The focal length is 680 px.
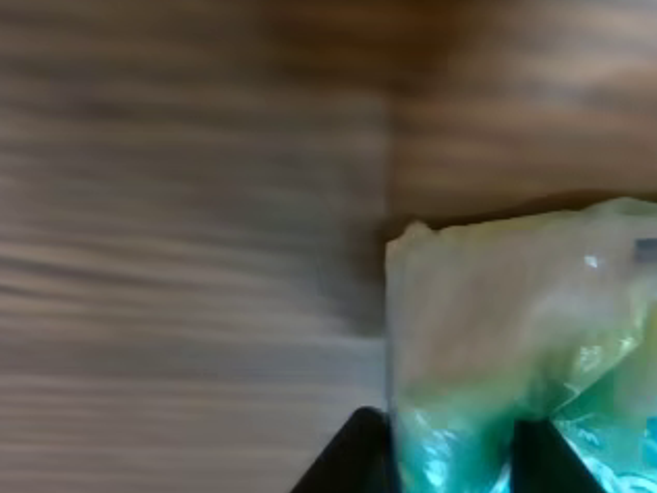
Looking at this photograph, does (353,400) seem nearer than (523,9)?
No

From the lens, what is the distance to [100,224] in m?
0.100

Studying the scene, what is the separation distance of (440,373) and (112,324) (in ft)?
0.178

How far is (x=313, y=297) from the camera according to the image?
0.103 meters

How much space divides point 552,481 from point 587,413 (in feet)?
0.061

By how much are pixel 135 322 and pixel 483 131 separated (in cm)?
6.2

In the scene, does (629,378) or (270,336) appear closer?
(629,378)

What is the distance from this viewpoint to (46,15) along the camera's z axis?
81 millimetres

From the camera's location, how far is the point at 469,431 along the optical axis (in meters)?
0.085

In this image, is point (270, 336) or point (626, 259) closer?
point (626, 259)

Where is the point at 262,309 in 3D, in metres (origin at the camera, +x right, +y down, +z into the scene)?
(-0.009, 0.009, 0.106)

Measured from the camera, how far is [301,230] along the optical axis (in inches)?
3.77

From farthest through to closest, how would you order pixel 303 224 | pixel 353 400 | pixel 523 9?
pixel 353 400
pixel 303 224
pixel 523 9

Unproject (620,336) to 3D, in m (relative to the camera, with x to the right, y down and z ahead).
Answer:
(0.037, 0.012, 0.081)

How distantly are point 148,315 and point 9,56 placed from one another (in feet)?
0.139

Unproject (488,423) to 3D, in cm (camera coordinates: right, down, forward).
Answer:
(2.0, 2.2, 8.4)

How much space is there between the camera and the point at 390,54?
0.077 m

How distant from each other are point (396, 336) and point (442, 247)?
0.52 inches

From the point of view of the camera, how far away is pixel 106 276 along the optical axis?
106mm

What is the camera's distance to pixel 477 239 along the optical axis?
88mm

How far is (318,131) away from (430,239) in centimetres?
2.1

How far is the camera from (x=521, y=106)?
0.079m

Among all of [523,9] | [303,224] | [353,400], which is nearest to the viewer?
[523,9]
